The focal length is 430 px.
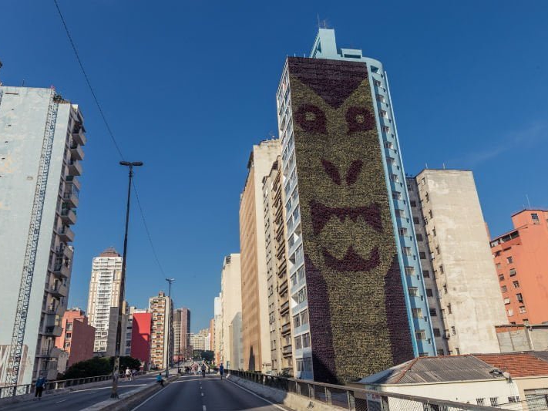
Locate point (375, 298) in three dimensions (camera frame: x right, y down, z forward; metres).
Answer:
(12.20, 11.09, 51.78)

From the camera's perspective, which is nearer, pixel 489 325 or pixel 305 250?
pixel 305 250

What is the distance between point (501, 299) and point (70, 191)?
2822 inches

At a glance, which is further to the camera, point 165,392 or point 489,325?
point 489,325

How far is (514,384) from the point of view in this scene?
34.9 meters

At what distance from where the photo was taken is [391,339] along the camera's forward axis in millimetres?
49906

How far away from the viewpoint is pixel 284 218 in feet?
217

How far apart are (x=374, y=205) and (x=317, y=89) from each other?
18905 millimetres

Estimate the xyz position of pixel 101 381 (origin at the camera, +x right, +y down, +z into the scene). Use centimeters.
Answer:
(-2767, 2817, 6817)

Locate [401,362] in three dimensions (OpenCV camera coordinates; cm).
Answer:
(1441, 1762, 4871)

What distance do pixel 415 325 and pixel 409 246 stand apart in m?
10.3

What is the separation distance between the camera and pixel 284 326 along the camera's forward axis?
222 feet

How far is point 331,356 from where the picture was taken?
159 ft

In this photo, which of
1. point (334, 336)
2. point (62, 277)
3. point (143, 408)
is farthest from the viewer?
point (62, 277)

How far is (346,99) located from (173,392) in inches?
1759

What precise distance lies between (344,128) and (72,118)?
1691 inches

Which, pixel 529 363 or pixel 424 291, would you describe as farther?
pixel 424 291

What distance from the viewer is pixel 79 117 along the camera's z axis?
2800 inches

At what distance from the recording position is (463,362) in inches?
1460

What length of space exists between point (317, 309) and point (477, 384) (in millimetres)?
19727

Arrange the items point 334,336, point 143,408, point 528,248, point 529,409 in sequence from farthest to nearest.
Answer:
point 528,248 > point 334,336 > point 529,409 > point 143,408

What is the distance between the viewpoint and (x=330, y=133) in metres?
60.2

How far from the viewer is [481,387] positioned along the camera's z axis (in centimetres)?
3390
